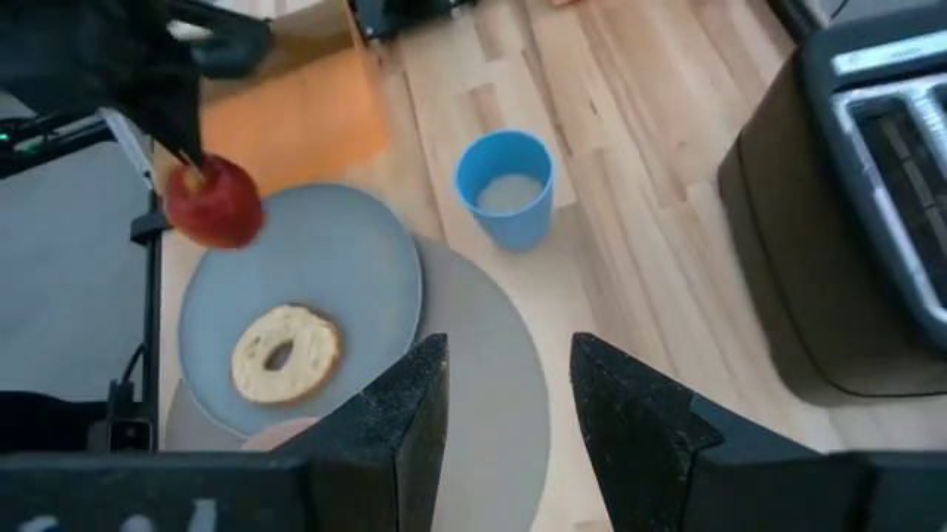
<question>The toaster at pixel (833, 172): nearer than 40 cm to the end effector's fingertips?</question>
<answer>yep</answer>
